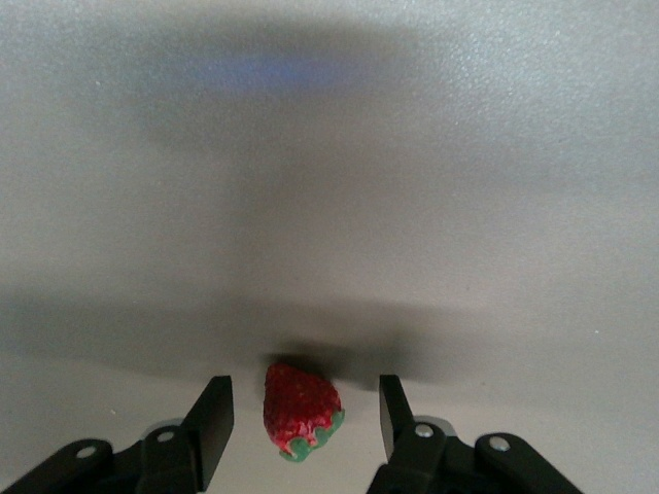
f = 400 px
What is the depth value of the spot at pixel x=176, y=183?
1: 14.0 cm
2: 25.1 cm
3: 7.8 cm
1
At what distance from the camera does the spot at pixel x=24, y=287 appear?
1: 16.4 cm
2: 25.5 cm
1
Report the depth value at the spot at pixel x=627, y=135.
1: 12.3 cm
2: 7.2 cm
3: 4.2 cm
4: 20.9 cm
1
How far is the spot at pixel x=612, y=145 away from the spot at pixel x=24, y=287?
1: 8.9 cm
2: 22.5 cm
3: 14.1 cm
2
